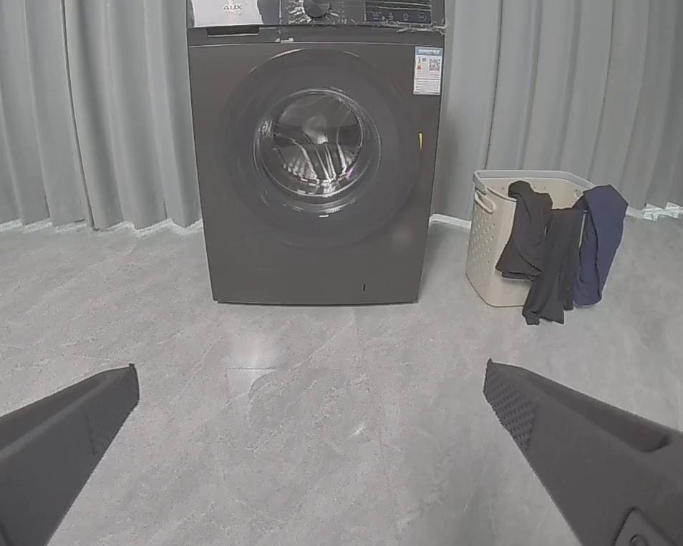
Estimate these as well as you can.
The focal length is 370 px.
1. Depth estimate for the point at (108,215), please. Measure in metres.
1.373 m
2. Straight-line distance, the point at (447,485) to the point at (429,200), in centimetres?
63.4 cm
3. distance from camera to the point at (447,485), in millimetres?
658 mm
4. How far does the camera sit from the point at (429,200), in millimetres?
926 mm
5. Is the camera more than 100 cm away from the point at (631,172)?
yes
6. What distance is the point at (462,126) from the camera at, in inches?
54.6 in
